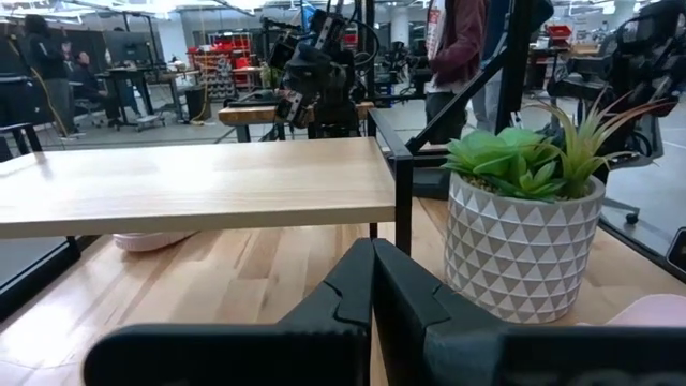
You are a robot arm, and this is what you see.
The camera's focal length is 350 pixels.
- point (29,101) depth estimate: 384.8 cm
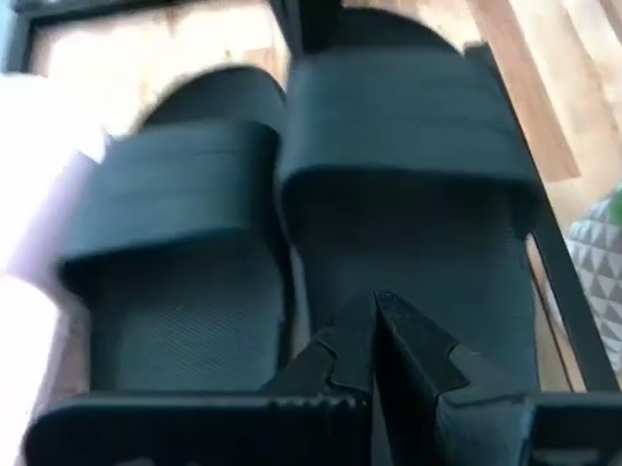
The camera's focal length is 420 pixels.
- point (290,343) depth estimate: 16.9 cm
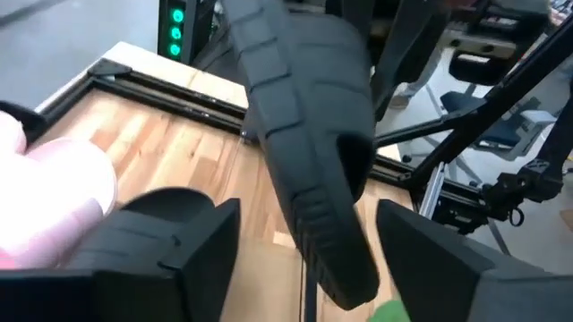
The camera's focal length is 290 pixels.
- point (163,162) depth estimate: 51.6 cm
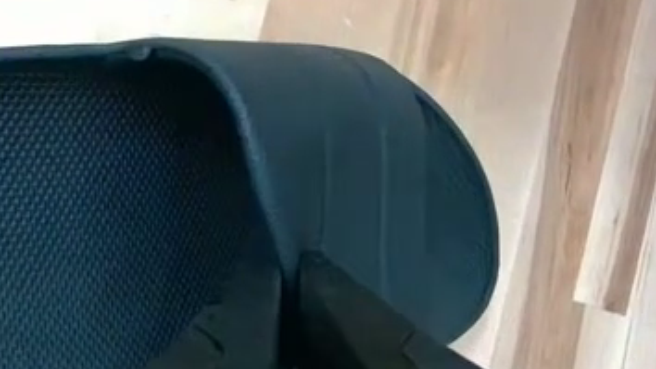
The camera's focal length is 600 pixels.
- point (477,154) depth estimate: 22.8 cm
